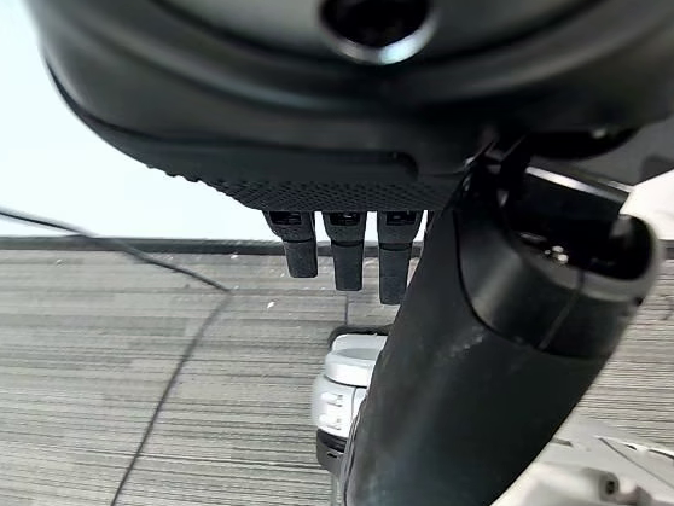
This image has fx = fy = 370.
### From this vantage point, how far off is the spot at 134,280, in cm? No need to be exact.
72 centimetres

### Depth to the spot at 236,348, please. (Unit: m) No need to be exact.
0.66 metres

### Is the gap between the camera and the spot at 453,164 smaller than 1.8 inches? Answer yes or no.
No

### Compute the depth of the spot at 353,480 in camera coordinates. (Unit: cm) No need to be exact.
12 centimetres

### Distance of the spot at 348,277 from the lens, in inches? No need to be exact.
7 inches

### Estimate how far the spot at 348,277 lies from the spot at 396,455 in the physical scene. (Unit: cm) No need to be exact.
10 centimetres

